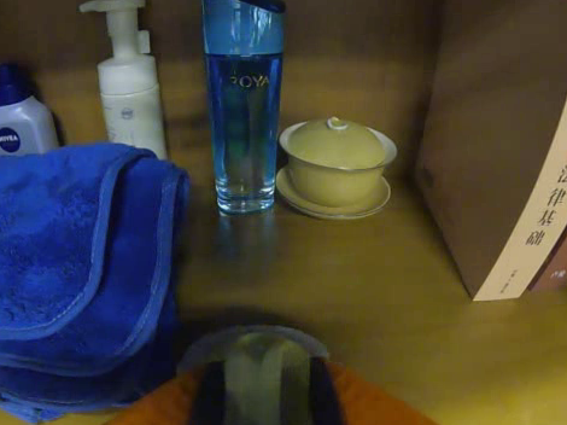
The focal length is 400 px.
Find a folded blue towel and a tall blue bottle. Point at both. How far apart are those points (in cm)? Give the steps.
Folded blue towel: pixel (39, 277), depth: about 15.7 cm
Tall blue bottle: pixel (243, 102), depth: about 25.8 cm
Difference across the image: about 14.8 cm
Depth difference = 25.8 - 15.7 = 10.1 cm
Total distance = sqrt(difference across the image^2 + depth difference^2) = sqrt(14.8^2 + 10.1^2) = 17.9 cm
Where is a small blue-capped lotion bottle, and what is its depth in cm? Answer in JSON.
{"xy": [16, 114], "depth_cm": 27.1}
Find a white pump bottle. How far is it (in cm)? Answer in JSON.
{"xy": [129, 83], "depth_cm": 27.1}
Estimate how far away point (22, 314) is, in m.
0.147
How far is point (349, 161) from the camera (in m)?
0.265
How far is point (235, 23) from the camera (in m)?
0.219
